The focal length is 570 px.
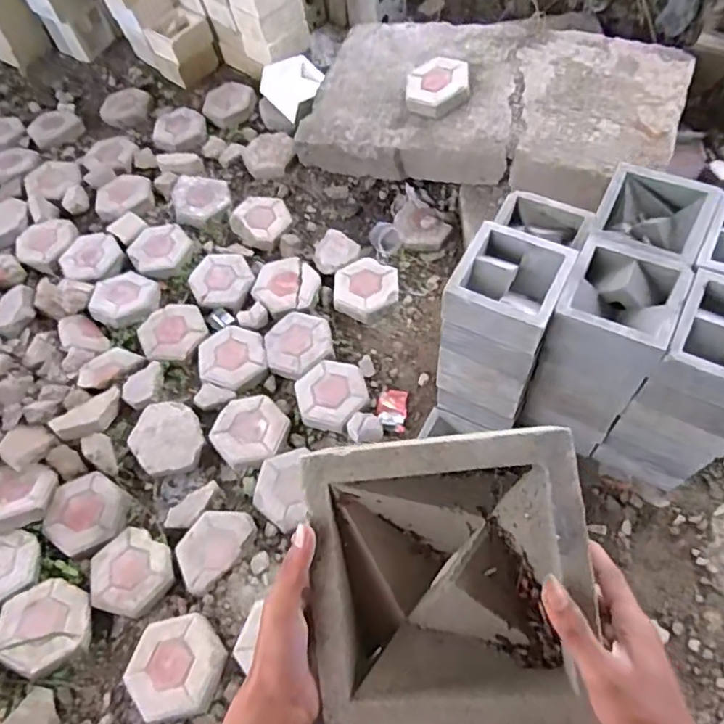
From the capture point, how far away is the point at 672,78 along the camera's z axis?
176.0 centimetres

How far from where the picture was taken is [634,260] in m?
1.094

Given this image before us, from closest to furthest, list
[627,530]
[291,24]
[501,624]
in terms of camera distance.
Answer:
1. [501,624]
2. [627,530]
3. [291,24]

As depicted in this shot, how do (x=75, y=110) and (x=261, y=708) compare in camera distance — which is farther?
(x=75, y=110)

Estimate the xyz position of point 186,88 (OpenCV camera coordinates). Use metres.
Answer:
(-0.770, -1.204, 2.514)

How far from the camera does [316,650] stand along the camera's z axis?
42.3cm

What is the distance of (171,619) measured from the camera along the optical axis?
1.333 m

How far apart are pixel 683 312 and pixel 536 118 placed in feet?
3.134

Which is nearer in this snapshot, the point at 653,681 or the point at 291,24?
the point at 653,681

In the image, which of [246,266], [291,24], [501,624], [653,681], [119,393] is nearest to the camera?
[653,681]

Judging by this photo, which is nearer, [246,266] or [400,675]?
[400,675]

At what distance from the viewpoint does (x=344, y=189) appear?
2.056m

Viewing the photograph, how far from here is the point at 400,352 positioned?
5.669ft

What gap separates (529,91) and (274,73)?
1.012 m

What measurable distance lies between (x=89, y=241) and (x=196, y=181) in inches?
16.69

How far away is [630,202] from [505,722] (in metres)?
1.060

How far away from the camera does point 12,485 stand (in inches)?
59.49

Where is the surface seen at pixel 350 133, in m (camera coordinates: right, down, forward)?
(-0.038, -0.781, 1.952)

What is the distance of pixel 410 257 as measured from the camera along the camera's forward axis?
1.899 m

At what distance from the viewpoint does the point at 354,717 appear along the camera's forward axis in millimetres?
407

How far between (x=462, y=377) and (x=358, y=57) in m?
1.439

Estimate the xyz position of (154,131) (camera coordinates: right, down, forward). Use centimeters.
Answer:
(-84.9, -94.4, 234.3)

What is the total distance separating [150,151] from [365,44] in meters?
0.927
